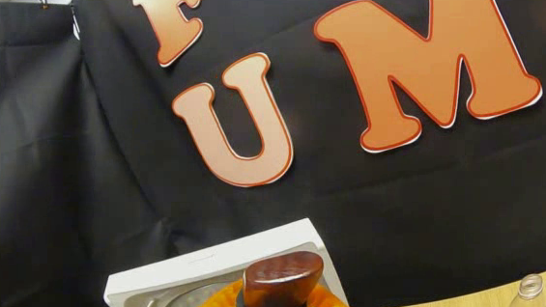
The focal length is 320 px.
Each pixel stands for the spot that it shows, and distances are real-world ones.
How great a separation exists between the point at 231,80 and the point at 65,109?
507 mm

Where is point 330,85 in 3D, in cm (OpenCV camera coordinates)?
(10.3, -13.5, 52.5)

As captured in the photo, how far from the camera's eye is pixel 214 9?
22.62 inches

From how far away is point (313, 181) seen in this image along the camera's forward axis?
23.56 inches

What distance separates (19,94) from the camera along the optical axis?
60.0 centimetres

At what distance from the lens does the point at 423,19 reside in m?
0.420

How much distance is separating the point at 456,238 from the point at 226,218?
523mm

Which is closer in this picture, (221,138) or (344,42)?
(344,42)

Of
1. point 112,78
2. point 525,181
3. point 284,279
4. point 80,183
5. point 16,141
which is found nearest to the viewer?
point 284,279

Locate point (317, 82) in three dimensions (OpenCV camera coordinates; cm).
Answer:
(8.0, -14.3, 53.3)

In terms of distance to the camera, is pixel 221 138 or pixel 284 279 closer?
pixel 284 279

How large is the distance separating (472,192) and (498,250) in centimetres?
17.2

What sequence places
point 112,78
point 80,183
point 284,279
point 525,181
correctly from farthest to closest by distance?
point 112,78
point 80,183
point 525,181
point 284,279

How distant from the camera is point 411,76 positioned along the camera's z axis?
45.9 centimetres

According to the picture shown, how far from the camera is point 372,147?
1.721 ft

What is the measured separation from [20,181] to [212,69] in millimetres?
548

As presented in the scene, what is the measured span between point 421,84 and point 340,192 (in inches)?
10.73

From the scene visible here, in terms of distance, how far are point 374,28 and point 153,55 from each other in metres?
0.520

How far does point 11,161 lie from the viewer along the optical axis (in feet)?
1.760

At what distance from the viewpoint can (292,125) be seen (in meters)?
0.580

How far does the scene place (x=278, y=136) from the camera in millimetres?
597

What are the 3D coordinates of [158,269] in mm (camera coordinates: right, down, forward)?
(-93, 110, 226)

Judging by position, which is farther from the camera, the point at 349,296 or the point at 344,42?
the point at 349,296
